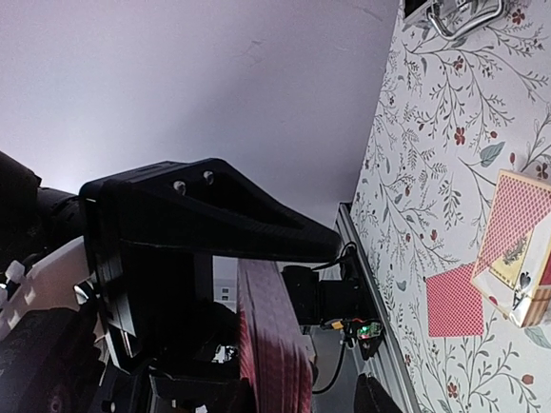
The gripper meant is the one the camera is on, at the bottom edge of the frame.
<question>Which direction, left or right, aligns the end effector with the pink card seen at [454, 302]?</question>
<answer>Confirmed: right.</answer>
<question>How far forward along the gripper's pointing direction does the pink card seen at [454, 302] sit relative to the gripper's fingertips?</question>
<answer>Looks like 154 mm.</answer>
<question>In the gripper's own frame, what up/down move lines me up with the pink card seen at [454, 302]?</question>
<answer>Move the gripper 92 mm down.</answer>
